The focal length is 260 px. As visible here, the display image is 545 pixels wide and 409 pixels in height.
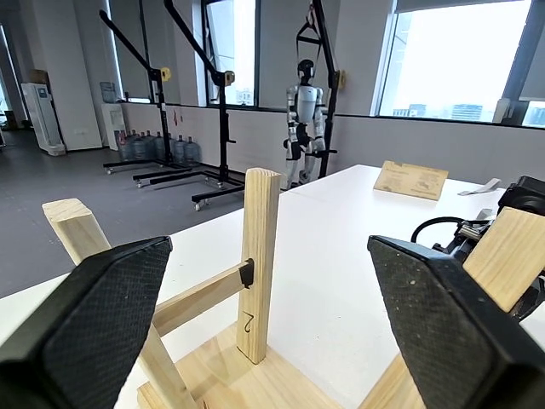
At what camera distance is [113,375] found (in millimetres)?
67

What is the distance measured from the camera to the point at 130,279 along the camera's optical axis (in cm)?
7.5

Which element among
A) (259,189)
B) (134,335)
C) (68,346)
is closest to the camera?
(68,346)

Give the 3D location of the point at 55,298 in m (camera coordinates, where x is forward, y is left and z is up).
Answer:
(0.058, 0.049, -0.017)

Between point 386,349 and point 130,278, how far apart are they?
0.364 meters

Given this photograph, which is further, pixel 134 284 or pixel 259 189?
pixel 259 189

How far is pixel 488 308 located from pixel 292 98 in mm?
2188

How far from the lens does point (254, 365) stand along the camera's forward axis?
0.287 meters

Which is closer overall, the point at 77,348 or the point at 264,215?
the point at 77,348

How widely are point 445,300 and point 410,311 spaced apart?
0.014 metres

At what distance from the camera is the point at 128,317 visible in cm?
7.3

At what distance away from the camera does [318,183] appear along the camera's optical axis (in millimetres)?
1015

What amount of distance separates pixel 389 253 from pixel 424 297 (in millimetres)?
19

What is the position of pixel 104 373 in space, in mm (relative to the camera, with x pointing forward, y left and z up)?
(64, 41, -37)

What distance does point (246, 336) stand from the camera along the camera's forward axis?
0.286 meters

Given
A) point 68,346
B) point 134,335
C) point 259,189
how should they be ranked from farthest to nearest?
point 259,189 > point 134,335 > point 68,346

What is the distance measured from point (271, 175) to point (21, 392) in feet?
0.570

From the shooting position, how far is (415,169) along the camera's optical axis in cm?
95.5

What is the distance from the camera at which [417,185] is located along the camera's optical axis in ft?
3.058

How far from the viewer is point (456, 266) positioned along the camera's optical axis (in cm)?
6.6

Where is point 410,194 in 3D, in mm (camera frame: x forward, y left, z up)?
(929, -495, 102)

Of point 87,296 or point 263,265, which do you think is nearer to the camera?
point 87,296
